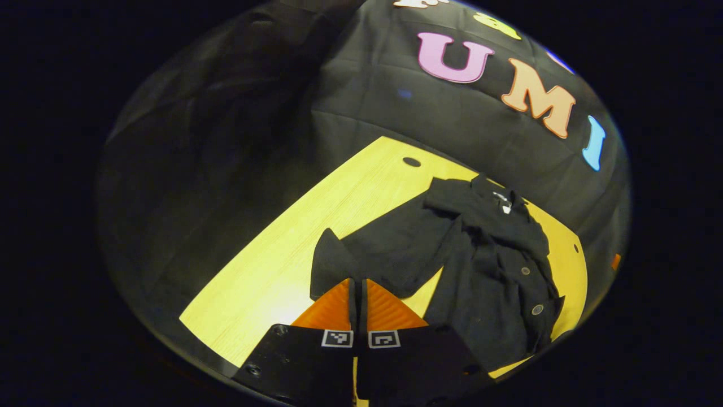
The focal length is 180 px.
The distance from the camera to the yellow wooden desk at (271, 272) is 18 centimeters.
The distance from the camera to the point at (487, 117) is 48 centimeters.
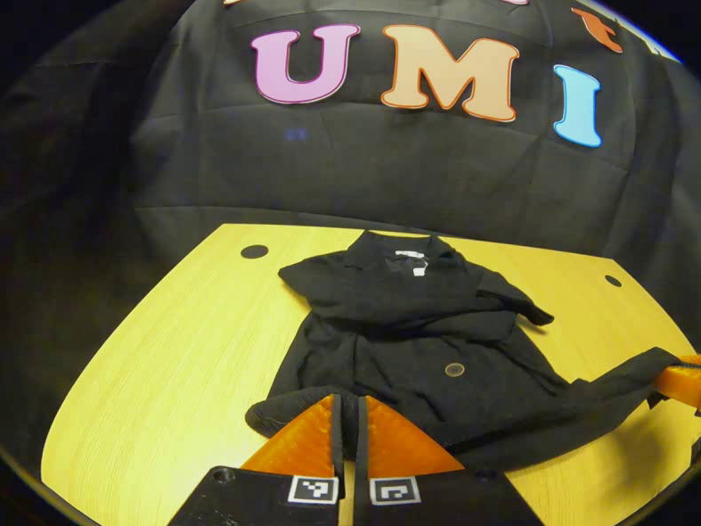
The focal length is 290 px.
The distance from the camera to the point at (425, 99) is 56 centimeters.
The distance from the camera to the yellow wooden table at (177, 349) is 26 centimeters.
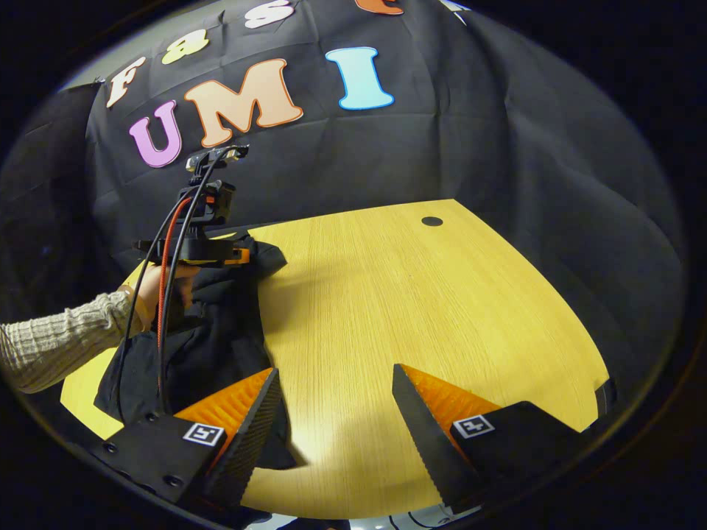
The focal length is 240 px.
The distance from the camera to the point at (183, 305) is 23 centimeters.
The distance from the camera to the point at (227, 373) is 25 centimeters.
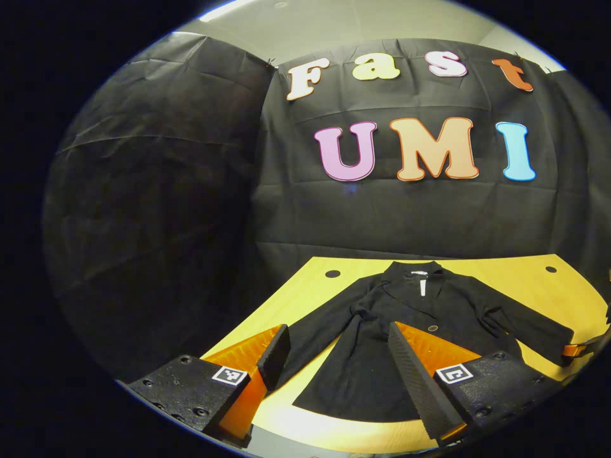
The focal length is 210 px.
The distance from the camera to the point at (476, 248) is 59 centimeters.
The distance from the camera to the bench at (506, 280) is 34 centimeters.
